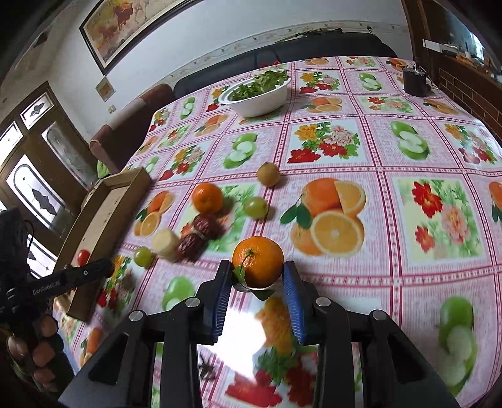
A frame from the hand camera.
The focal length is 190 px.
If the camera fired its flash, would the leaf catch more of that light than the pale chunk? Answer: Yes
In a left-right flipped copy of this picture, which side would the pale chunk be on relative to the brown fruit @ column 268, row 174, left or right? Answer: Right
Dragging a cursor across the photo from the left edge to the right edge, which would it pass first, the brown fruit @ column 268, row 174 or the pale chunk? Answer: The pale chunk
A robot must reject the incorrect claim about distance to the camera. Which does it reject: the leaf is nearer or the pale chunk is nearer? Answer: The pale chunk is nearer
